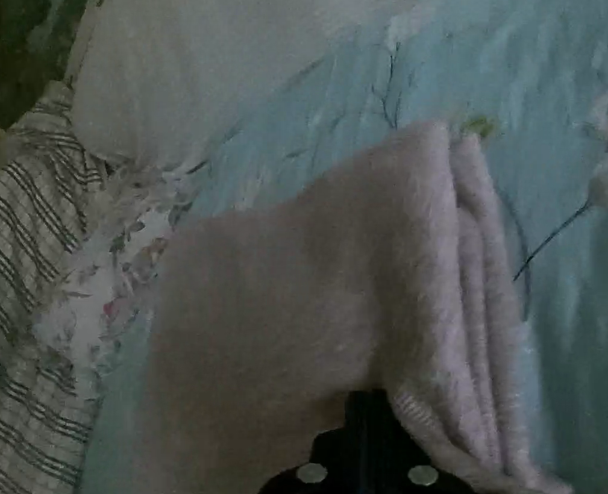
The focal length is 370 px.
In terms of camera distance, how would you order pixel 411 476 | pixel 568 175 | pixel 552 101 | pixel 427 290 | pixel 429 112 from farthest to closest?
pixel 429 112, pixel 552 101, pixel 568 175, pixel 427 290, pixel 411 476

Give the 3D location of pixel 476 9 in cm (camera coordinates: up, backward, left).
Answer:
(20.8, -24.2, -13.0)

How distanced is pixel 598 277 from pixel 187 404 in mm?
176

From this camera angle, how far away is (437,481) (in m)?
0.064

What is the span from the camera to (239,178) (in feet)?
1.394

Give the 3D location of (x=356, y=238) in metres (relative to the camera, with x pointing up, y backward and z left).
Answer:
(0.003, -0.139, -0.020)

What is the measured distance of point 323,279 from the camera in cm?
14.1

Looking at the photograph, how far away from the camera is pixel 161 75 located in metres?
0.488

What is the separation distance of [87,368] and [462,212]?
62.1 centimetres

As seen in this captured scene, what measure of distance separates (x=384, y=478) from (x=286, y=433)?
0.181 feet

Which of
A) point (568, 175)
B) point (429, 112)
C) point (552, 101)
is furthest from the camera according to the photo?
point (429, 112)

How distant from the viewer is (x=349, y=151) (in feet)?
0.889

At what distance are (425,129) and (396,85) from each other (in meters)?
0.149

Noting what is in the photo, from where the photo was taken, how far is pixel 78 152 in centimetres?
69.3

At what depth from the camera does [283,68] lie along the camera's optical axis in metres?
0.437

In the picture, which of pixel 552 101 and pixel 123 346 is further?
pixel 123 346

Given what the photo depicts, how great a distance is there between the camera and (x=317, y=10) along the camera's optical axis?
36.5cm

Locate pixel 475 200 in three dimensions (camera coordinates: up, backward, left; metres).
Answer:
(0.019, -0.127, -0.063)

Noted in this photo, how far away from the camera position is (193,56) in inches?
17.76

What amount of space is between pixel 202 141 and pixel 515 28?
1.581ft

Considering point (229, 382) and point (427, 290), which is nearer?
point (427, 290)

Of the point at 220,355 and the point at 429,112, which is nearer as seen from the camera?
the point at 220,355

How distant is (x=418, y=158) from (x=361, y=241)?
0.039m
